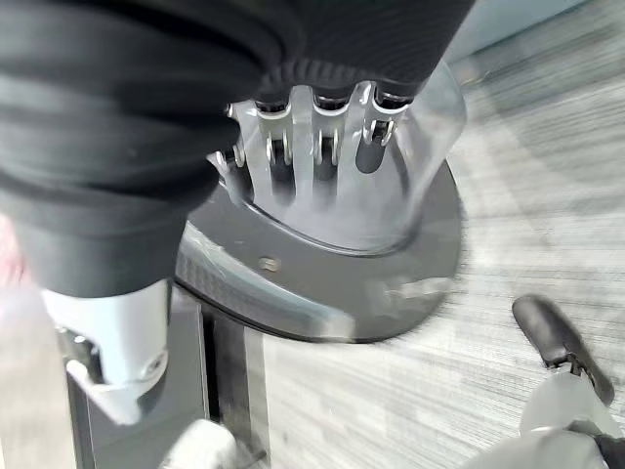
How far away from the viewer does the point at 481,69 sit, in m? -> Close to 0.577 m.
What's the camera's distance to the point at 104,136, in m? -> Roughly 0.039 m.
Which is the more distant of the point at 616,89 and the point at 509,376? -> The point at 509,376 is farther.
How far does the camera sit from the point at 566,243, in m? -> That's 0.521 m.
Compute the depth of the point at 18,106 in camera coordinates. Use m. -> 0.035 m, roughly.
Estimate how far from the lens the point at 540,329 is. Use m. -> The depth is 0.499 m.
